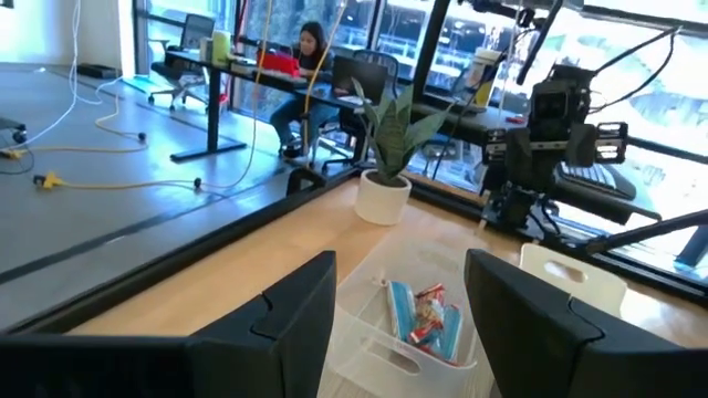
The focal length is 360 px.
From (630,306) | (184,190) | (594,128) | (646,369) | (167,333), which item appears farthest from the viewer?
(184,190)

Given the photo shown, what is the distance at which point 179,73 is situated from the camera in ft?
11.95

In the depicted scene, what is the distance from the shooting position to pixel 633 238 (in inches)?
26.55

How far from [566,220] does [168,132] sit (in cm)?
348.4

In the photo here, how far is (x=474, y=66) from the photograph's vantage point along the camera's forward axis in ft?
4.57

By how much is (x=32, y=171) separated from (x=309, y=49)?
2.04 m

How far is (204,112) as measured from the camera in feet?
13.20

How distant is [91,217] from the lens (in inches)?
77.59

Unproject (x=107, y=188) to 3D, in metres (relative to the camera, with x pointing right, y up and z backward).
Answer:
(-1.601, 0.090, -2.277)

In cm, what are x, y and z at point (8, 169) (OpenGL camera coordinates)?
(-217.8, 20.5, -221.4)

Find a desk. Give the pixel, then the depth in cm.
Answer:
(257, 74), 227.5 cm

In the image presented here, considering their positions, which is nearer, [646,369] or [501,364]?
[646,369]

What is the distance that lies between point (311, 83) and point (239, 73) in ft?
1.72

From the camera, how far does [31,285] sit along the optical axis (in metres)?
1.47

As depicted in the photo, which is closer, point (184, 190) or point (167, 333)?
point (167, 333)

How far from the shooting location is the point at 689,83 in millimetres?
2572

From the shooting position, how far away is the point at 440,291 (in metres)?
0.46

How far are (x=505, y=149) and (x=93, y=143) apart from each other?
3248mm
